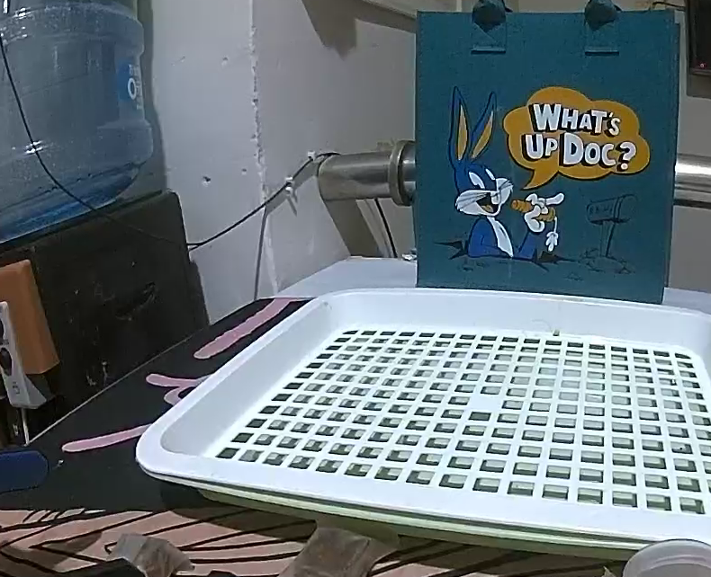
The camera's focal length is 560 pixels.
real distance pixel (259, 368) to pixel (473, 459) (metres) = 0.16
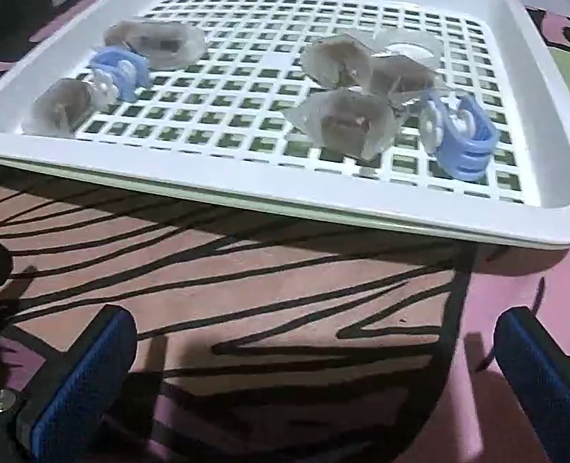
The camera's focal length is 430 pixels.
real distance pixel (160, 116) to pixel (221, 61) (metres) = 0.06
